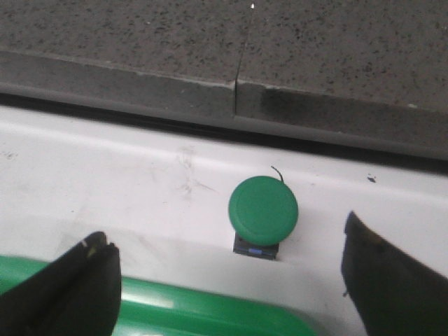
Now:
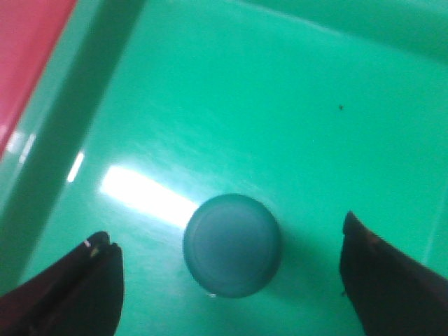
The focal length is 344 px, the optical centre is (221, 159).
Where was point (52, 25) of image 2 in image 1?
out of view
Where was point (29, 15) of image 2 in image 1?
out of view
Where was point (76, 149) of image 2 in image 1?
out of view
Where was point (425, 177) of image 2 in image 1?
out of view
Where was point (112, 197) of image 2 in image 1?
out of view
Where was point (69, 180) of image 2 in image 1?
out of view
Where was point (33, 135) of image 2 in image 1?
out of view
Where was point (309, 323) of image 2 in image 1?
out of view
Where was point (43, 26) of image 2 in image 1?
out of view
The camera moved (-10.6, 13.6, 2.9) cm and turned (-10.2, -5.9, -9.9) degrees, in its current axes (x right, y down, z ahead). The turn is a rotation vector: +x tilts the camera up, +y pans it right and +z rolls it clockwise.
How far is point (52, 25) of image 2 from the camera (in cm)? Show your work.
Match in image 1: out of view, so can't triangulate
Estimated depth ≈ 22.9 cm
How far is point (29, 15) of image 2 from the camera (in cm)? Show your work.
Match in image 1: out of view, so can't triangulate
Estimated depth ≈ 24.1 cm
